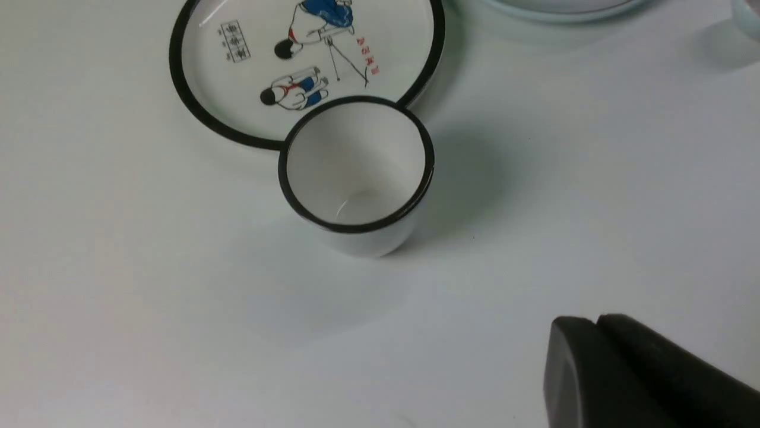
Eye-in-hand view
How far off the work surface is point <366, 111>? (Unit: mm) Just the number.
72
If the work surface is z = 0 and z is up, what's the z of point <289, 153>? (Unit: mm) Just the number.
76
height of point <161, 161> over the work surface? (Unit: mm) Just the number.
0
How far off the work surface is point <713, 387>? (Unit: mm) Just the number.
206
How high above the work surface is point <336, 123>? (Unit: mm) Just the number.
68
